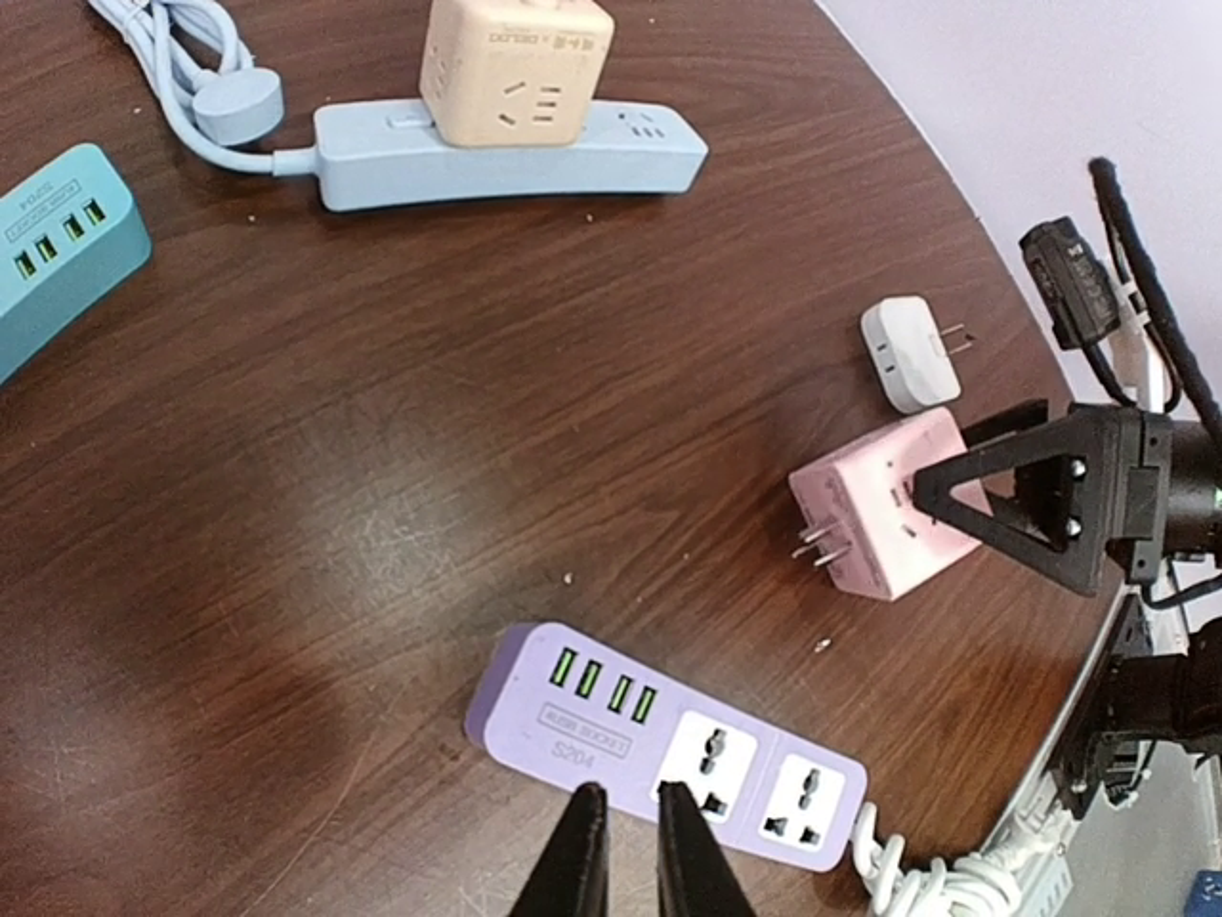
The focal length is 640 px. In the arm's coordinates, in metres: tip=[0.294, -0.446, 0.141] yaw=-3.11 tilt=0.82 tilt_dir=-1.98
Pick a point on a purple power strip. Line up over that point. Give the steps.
Purple power strip: at (566, 711)
Where the gripper would land: (493, 741)
Offset right in the image ~ 0.023 m
Offset up in the image ~ 0.009 m
Image right, in the arm's axes = (cos(yaw), sin(yaw)) = (cos(-3.11), sin(-3.11)) = (-1.000, -0.032)
Image up, in the arm's axes = (-sin(yaw), cos(yaw)) = (0.032, -1.000)
Move = offset right * image right + offset up * image up = 0.023 * (-1.000, -0.032) + 0.009 * (0.032, -1.000) = (-0.023, -0.010) m
Target = tip + move = (0.294, -0.446) + (-0.023, -0.010) = (0.271, -0.456) m
Length of the move = sqrt((-0.023)**2 + (-0.010)**2) = 0.025 m
Lined up before moving (within 0.02 m)? 0.025 >= 0.02, so no
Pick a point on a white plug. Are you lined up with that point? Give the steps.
White plug: at (905, 344)
Where the gripper would land: (493, 741)
Offset right in the image ~ 0.217 m
Offset up in the image ~ 0.192 m
Image right, in the arm's axes = (cos(yaw), sin(yaw)) = (cos(-3.11), sin(-3.11)) = (-1.000, -0.032)
Image up, in the arm's axes = (-sin(yaw), cos(yaw)) = (0.032, -1.000)
Move = offset right * image right + offset up * image up = 0.217 * (-1.000, -0.032) + 0.192 * (0.032, -1.000) = (-0.211, -0.199) m
Target = tip + move = (0.294, -0.446) + (-0.211, -0.199) = (0.083, -0.645) m
Length of the move = sqrt((-0.211)**2 + (-0.199)**2) = 0.290 m
Lined up (within 0.02 m)? 0.290 >= 0.02, so no
